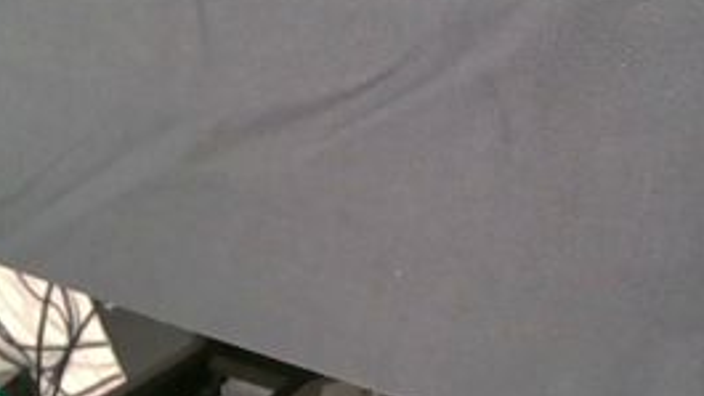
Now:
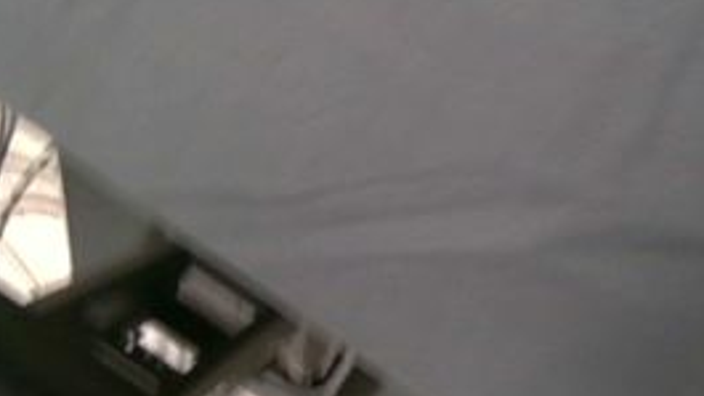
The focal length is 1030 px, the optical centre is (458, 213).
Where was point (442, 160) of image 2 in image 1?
[94, 125]
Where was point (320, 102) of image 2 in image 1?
[2, 114]
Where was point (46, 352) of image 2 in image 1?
out of view
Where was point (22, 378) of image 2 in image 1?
out of view
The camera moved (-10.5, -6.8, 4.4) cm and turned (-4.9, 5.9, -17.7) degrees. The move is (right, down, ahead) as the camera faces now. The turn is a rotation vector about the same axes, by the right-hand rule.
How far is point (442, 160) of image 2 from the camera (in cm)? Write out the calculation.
Same point in image 1: (94, 125)
Lens distortion: small
With the camera's turn undone = (94, 125) rotated by (4.9, -5.9, 17.7) degrees = (26, -99)
Disparity in x = 26 - 442 = -416 px
Pixels from centre = 26 - 458 = -432 px
Depth = (focal length * move right - pixels from centre * move ahead) / disparity = (1030 * (-10.5) - (-432) * 4.4) / (-416) = (-10815 - (-1900.8)) / (-416) = -8914.2 / (-416) = 21.4 cm
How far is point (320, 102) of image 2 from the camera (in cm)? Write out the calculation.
Same point in image 1: (2, 114)
Lens distortion: small
With the camera's turn undone = (2, 114) rotated by (4.9, -5.9, 17.7) degrees = (-69, -143)
Disparity in x = -69 - 320 = -389 px
Pixels from centre = -69 - 458 = -527 px
Depth = (focal length * move right - pixels from centre * move ahead) / disparity = (1030 * (-10.5) - (-527) * 4.4) / (-389) = (-10815 - (-2318.8)) / (-389) = -8496.2 / (-389) = 21.8 cm
